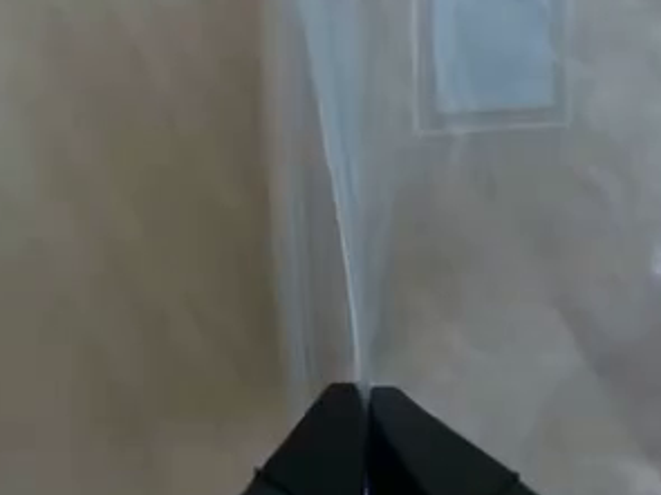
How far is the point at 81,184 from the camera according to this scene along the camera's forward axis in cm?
10.7

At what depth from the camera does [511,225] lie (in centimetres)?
12.4

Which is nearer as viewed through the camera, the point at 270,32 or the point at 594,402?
the point at 270,32

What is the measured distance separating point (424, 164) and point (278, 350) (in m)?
0.038

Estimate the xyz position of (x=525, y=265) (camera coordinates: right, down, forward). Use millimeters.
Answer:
(33, 3, 125)

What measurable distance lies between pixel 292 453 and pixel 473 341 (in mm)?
56

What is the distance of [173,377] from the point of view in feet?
0.375

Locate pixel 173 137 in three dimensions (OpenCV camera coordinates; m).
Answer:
(-0.024, -0.016, 0.109)

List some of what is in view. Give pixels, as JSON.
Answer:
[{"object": "clear plastic bag", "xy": [646, 263]}]

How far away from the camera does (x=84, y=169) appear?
106 mm

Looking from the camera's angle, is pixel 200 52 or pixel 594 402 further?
pixel 594 402

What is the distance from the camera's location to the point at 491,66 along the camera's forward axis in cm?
11.8

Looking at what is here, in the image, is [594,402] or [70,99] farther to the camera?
[594,402]

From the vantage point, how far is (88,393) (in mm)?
111

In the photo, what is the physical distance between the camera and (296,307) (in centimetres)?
11.7

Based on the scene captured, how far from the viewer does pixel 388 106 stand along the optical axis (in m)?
0.116

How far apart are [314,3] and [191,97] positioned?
0.023m

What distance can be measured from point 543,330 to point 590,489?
0.109 feet
